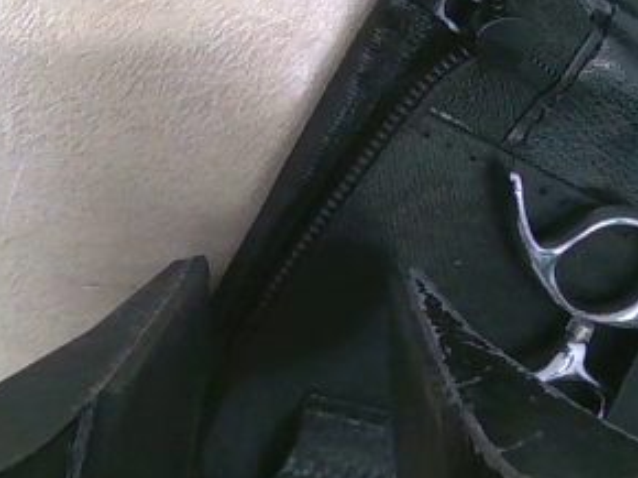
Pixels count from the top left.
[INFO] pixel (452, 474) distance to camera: 7.6 centimetres
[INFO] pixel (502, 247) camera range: 15.5 centimetres
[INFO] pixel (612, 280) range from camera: 16.3 centimetres
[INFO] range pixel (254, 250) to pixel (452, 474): 8.1 centimetres
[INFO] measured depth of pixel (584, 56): 14.1 centimetres
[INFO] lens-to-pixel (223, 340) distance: 15.5 centimetres
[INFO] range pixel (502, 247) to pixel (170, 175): 6.0 centimetres
